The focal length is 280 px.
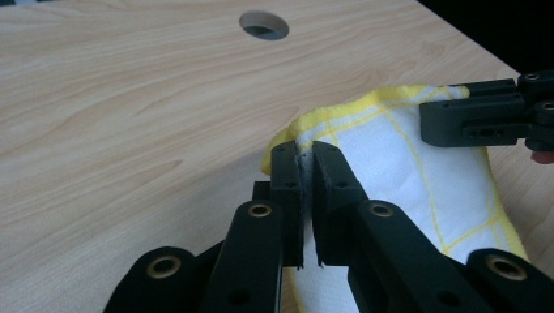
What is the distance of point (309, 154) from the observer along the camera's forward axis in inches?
3.95

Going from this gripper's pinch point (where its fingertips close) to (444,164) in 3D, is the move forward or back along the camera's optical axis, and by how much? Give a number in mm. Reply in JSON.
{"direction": "forward", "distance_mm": 28}

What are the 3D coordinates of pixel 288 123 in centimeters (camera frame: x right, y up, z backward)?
(0.8, 2.5, -21.2)

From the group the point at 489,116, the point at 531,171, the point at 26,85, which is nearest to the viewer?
the point at 489,116

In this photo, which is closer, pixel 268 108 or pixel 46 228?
pixel 46 228

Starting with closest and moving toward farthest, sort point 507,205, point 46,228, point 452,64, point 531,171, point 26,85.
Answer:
point 46,228, point 26,85, point 507,205, point 531,171, point 452,64

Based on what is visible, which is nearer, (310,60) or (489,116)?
(489,116)

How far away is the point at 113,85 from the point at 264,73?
0.374 ft

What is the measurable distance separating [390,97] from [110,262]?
15.7 centimetres

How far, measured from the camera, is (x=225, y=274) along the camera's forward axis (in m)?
0.05

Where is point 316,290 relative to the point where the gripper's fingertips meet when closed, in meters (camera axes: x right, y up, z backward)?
(0.003, -0.040, 0.022)

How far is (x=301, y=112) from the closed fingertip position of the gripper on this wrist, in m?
0.12

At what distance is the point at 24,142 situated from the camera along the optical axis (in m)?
0.16

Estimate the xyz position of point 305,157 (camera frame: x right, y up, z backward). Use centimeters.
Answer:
(1.0, 0.0, -10.0)

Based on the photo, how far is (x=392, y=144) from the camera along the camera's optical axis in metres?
0.13

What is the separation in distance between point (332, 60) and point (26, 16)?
0.25m

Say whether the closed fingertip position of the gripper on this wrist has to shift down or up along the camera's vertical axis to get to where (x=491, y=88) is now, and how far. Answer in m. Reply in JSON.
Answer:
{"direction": "up", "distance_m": 0.032}

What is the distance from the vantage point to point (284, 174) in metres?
0.08

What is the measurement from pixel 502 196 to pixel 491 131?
13.8cm

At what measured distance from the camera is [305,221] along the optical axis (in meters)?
0.09

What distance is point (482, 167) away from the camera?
150mm

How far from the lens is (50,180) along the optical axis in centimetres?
15.3

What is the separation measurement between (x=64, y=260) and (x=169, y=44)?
0.17m

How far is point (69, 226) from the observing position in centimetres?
14.2

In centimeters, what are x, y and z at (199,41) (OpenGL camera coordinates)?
(-6.8, 10.1, -24.5)

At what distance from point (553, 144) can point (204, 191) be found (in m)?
0.17
